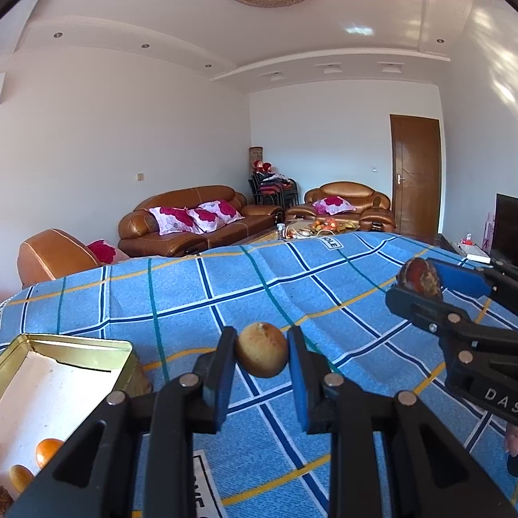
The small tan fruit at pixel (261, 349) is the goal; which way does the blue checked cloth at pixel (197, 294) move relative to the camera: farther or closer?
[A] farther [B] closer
B
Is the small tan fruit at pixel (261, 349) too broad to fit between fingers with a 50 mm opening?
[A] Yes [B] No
B
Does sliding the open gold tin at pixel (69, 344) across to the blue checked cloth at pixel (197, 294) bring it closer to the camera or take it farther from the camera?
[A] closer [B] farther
B
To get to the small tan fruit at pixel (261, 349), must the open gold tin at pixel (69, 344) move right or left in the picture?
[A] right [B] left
A
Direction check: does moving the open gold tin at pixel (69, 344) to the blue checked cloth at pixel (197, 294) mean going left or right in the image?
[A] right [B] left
A
